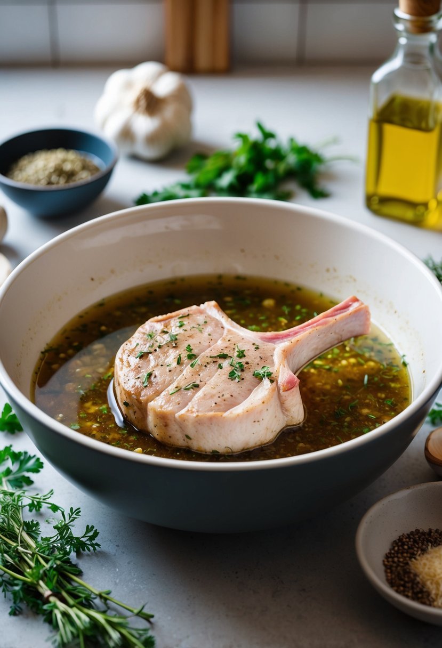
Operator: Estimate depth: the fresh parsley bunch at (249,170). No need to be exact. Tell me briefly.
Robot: That's 707 mm.
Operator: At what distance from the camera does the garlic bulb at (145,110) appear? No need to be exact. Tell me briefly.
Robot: 752 mm.
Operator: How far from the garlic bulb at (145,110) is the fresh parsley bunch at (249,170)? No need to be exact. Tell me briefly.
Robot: The distance is about 92 mm.
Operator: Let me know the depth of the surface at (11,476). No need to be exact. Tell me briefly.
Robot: The camera is 499 mm from the surface at (11,476).
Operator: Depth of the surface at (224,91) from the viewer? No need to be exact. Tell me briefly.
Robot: It's 868 mm away.
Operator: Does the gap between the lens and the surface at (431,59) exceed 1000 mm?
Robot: nope
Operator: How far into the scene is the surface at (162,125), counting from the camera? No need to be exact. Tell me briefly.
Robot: It's about 751 mm away.
